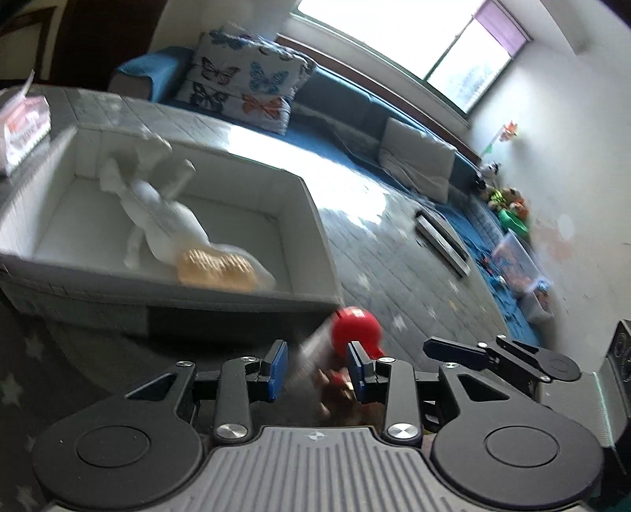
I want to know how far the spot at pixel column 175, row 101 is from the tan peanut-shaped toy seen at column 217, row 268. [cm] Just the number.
135.5
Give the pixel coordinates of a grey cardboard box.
column 158, row 303
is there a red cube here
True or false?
false
